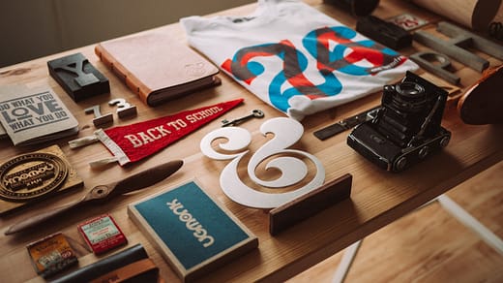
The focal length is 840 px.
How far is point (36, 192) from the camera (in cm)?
115.8
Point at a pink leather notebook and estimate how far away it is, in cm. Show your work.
Location: (157, 66)
Edge pixels: (95, 50), (219, 81)
Span in pixels = √((219 - 95)² + (81 - 50)²) = 128 px
True span ≈ 21.4 cm
Depth = focal length · true span / span in pixels = 840 · 21.4 / 128 = 140.4 cm
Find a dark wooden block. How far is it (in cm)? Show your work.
Location: (310, 204)
Edge pixels: (269, 226), (352, 179)
Span in pixels = √((352 - 269)² + (226 - 179)²) = 95 px
True span ≈ 12.8 cm
Depth = focal length · true span / span in pixels = 840 · 12.8 / 95 = 113.2 cm
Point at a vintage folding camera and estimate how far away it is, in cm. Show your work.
Location: (403, 125)
Edge pixels: (369, 159), (441, 88)
Span in pixels = √((441 - 369)² + (159 - 88)²) = 101 px
True span ≈ 14.7 cm
Depth = focal length · true span / span in pixels = 840 · 14.7 / 101 = 122.3 cm
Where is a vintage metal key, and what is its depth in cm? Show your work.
Location: (242, 119)
Edge pixels: (221, 125), (263, 112)
Span in pixels = √((263 - 221)² + (125 - 112)²) = 44 px
True span ≈ 6.9 cm
Depth = focal length · true span / span in pixels = 840 · 6.9 / 44 = 131.7 cm
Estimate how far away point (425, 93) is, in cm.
121.2
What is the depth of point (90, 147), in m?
1.263
